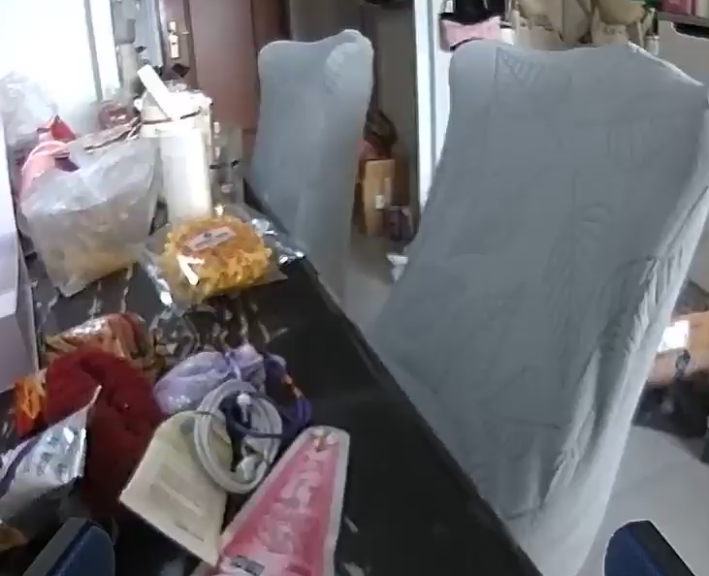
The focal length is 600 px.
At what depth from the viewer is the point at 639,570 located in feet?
0.282

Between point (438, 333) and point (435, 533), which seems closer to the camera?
point (435, 533)

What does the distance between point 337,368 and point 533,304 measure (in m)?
0.258

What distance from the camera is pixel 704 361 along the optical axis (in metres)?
1.452

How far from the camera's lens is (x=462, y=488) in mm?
297

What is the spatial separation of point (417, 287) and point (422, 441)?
1.475 ft

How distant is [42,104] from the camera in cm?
95.0

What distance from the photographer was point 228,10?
3.768 metres

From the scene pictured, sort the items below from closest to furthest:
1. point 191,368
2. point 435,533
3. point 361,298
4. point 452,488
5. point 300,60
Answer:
1. point 435,533
2. point 452,488
3. point 191,368
4. point 300,60
5. point 361,298

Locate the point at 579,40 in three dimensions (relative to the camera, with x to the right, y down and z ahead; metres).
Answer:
(0.920, -1.047, 2.212)

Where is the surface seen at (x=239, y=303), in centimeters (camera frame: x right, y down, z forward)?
(-9.8, 1.2, 50.4)

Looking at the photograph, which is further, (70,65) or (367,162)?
(367,162)

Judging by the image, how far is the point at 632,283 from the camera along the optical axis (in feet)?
1.534

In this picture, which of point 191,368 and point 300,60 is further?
point 300,60

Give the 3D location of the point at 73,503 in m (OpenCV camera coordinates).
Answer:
(-0.139, 0.103, 0.256)

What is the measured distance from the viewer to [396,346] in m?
0.783

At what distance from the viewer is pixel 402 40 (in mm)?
2247

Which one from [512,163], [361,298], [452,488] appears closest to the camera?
[452,488]

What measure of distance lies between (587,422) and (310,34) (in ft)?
11.968

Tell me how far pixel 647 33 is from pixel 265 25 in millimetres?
2626

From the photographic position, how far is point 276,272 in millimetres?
511

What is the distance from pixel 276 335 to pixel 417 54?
1.882 metres

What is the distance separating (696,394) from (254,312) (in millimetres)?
1337
